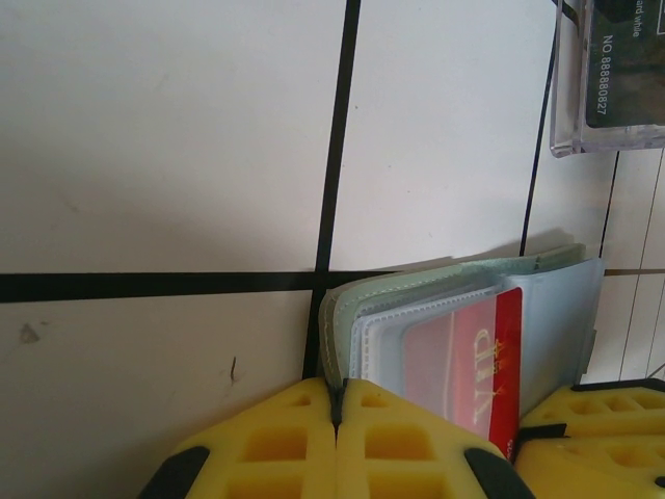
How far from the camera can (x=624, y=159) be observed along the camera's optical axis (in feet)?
0.745

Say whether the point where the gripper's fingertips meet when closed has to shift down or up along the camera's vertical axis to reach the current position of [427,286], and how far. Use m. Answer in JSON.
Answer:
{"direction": "up", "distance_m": 0.025}

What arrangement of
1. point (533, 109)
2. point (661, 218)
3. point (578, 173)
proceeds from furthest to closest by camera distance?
point (661, 218) → point (578, 173) → point (533, 109)

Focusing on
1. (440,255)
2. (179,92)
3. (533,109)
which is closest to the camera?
(179,92)

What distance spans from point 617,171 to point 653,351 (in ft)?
0.808

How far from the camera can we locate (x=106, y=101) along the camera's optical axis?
2.30 inches

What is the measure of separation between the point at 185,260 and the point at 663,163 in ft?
1.148

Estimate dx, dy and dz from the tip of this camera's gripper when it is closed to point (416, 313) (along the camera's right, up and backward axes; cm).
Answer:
(2.0, 1.9, -0.9)

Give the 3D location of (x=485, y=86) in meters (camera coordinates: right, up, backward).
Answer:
(0.047, 0.050, -0.123)

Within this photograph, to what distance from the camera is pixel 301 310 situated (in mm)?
89

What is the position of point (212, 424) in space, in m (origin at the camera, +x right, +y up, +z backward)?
(-0.023, -0.033, -0.078)

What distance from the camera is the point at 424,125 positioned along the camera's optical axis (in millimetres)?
107

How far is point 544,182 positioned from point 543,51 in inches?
1.88

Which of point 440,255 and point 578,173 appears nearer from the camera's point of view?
point 440,255

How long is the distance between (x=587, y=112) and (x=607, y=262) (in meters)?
0.115

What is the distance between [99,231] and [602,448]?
152mm

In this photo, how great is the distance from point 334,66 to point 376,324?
5.7 cm

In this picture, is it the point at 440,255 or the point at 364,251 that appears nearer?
the point at 364,251

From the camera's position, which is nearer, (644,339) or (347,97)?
(347,97)

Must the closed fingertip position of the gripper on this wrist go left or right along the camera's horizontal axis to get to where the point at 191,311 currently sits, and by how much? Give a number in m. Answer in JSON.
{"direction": "left", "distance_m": 0.026}

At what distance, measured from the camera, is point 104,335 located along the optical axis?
2.47 inches

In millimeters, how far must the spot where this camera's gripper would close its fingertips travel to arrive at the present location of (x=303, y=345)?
16

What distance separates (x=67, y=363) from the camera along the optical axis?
0.060 meters

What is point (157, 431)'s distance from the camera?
0.233ft

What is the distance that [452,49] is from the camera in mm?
109

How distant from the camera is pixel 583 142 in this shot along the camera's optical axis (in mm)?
159

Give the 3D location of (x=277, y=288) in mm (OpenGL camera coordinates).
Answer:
(-11, -7, -83)
